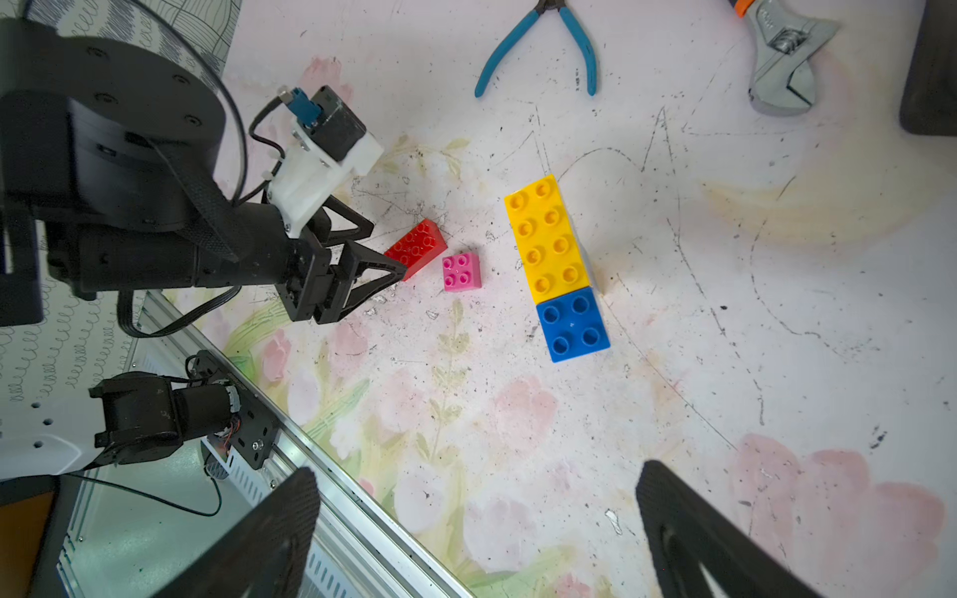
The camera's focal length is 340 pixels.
Q1. Please compare the dark blue square brick at (573,327) and the pink square brick at (460,266) and say which is nearer to the camera.
A1. the dark blue square brick

Q2. How much is the width of the dark blue square brick at (573,327)?
A2. 0.030 m

Q3. What's the depth of the yellow toy brick at (556,272) in this frame?
A3. 0.186 m

Q4. How wide does the pink square brick at (460,266) measure?
A4. 0.036 m

Q5. The yellow toy brick at (556,272) length?
A5. 0.063 m

